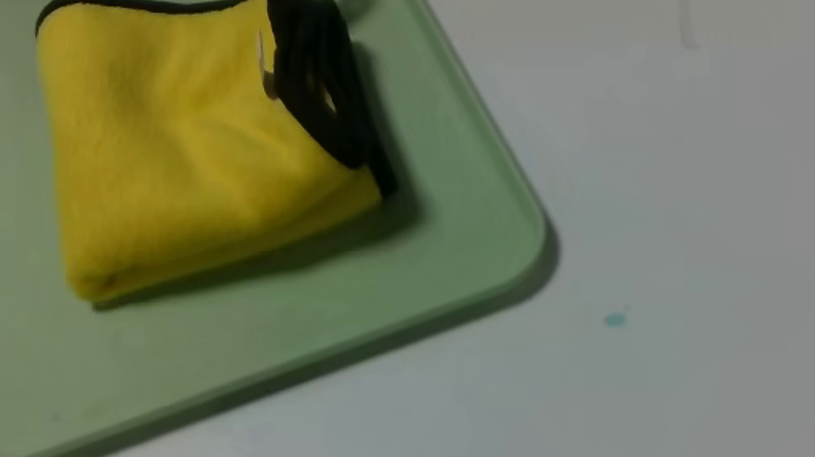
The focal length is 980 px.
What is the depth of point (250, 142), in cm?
43.2
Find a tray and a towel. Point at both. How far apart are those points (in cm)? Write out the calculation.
Tray: pixel (445, 184), depth: about 47.0 cm
Towel: pixel (187, 142), depth: about 44.1 cm
Gap in the image plane: about 11.5 cm
Depth gap = 47.0 - 44.1 = 2.9 cm
Distance = sqrt(gap in the image plane^2 + depth gap^2) = sqrt(11.5^2 + 2.9^2) = 11.9 cm
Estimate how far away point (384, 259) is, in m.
0.448
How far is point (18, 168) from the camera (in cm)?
49.3
